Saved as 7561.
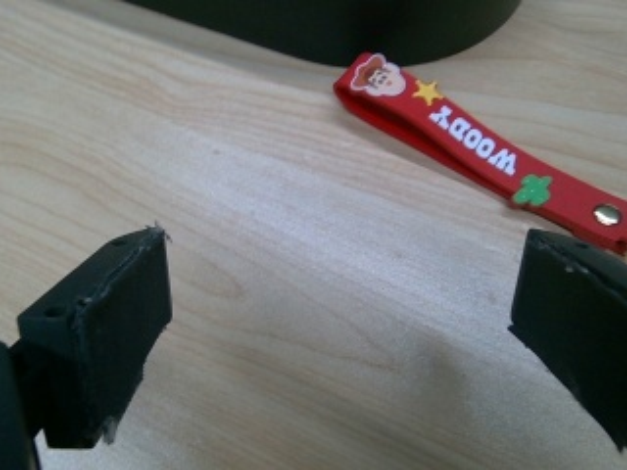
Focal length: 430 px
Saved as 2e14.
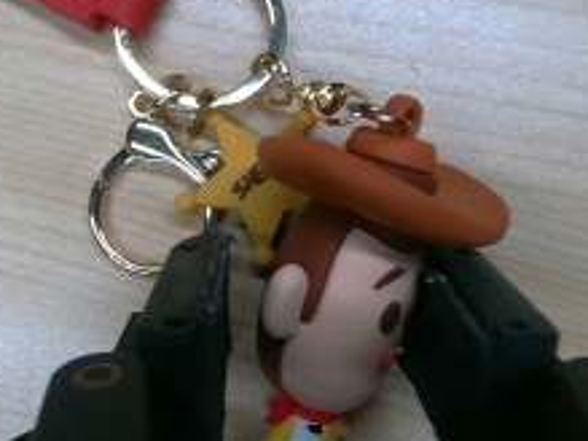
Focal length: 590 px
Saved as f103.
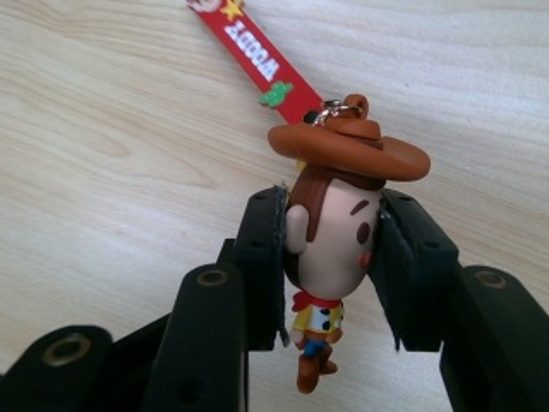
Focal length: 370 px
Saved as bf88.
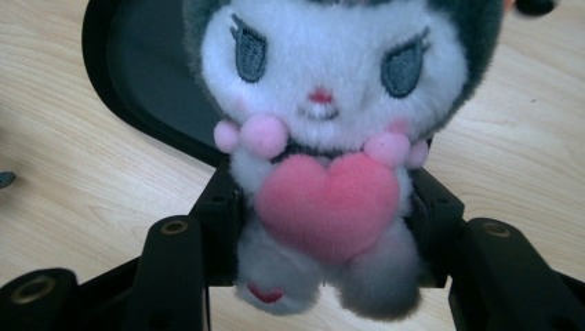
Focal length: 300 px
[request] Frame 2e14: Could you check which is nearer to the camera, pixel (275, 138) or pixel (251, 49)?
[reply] Pixel (275, 138).
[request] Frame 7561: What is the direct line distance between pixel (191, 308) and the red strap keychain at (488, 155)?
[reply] Around 10.5 centimeters.
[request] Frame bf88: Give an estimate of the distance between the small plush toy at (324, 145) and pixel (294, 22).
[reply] Around 2.8 centimeters.
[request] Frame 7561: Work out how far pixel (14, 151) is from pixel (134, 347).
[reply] Around 11.5 centimeters.
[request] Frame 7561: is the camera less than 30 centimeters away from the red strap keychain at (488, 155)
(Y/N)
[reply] Y.
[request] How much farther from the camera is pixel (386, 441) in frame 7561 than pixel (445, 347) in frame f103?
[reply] 3.5 centimeters.
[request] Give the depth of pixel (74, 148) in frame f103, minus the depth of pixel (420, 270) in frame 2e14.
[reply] 11.6 centimeters.
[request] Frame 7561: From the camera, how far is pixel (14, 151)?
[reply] Around 15.0 centimeters.
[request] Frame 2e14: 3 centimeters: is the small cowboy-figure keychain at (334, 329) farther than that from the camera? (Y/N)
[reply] Y.
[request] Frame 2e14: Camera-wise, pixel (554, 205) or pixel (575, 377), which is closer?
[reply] Pixel (575, 377).
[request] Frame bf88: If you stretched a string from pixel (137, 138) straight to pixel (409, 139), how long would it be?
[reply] Around 26.6 centimeters.
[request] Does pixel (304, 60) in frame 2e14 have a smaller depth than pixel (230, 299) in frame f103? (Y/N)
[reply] N.
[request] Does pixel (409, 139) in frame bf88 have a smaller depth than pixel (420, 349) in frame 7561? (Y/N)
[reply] Y.
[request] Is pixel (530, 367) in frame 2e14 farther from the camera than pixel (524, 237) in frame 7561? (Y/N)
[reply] N.
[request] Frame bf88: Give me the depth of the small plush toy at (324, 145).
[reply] Around 7.4 centimeters.
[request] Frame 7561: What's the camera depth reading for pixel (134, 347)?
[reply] Around 7.8 centimeters.
